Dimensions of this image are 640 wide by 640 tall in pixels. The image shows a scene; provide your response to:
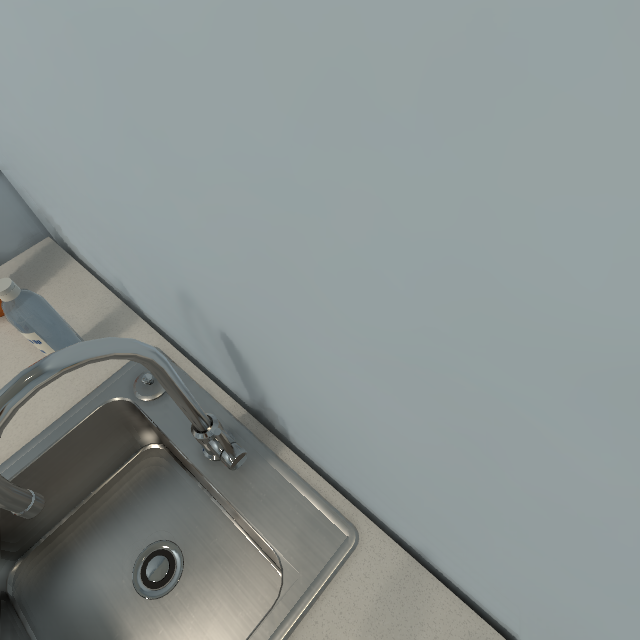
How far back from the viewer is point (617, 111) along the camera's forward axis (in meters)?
0.11

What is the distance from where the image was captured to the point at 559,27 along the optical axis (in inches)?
4.11

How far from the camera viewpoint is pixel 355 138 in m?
0.17

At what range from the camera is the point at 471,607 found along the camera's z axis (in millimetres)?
593

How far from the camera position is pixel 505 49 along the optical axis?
0.379ft

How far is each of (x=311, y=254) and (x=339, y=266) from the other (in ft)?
0.07

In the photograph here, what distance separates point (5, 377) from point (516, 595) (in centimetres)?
90.7

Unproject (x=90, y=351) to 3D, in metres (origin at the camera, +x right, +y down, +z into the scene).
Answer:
(-0.219, 0.030, 0.417)

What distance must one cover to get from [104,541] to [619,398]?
0.90 metres

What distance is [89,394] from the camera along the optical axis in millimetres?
789

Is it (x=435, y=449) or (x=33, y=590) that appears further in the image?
(x=33, y=590)

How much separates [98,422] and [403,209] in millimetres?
783

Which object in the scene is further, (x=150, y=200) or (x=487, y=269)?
(x=150, y=200)

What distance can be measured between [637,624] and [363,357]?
9.73 inches

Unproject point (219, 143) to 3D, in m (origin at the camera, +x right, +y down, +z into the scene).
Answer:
(-0.057, -0.100, 0.248)

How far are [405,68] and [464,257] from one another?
0.07 meters

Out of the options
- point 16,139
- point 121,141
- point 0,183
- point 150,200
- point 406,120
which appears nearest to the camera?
point 406,120

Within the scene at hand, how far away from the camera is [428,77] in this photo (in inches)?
5.34

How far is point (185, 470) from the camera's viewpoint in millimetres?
865

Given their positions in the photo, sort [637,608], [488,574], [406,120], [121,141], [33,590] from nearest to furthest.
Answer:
[406,120]
[637,608]
[121,141]
[488,574]
[33,590]

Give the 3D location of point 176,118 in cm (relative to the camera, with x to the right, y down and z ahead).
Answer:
(-8.7, -12.2, 26.3)

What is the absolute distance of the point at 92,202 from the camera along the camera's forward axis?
22.14 inches
